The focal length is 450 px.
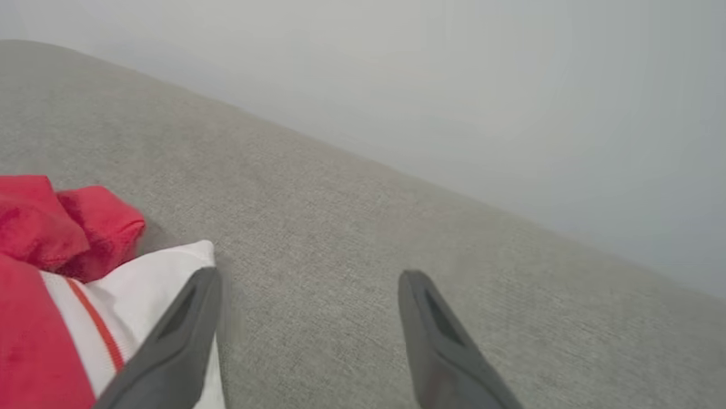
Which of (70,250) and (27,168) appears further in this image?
(27,168)

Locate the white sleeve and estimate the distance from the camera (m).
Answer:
(149, 294), 0.184 m

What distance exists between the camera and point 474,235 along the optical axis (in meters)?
0.32

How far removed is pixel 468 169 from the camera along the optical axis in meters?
0.48

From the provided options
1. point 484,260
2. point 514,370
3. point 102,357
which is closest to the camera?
point 102,357

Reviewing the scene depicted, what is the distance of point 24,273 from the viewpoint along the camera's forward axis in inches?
6.12

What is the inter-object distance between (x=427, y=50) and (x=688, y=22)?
0.19 metres

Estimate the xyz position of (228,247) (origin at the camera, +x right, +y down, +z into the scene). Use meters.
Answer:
(-0.081, 0.026, 0.267)

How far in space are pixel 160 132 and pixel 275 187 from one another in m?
0.12

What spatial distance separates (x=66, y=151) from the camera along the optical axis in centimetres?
31.8

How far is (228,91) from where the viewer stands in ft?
1.82

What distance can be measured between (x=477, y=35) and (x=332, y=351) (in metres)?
0.30

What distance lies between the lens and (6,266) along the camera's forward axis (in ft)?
0.51

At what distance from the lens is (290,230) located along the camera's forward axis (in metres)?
0.28

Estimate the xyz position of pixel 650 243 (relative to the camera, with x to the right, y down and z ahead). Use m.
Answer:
(0.265, 0.036, 0.451)

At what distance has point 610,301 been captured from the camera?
294 mm

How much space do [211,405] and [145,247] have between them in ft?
0.36
